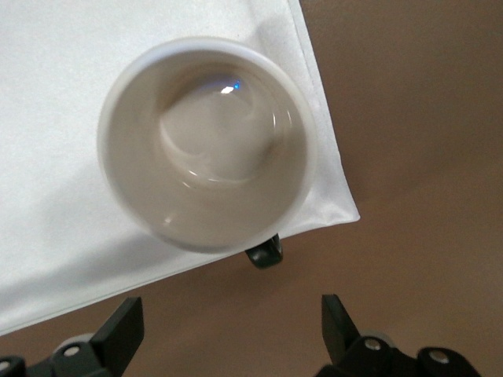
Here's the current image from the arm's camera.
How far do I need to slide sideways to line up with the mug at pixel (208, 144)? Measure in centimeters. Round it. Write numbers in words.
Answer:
left: two centimetres
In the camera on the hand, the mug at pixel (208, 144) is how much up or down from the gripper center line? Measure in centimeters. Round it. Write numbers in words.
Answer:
up: eight centimetres
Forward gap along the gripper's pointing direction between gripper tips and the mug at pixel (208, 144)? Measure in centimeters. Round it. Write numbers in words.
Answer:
six centimetres
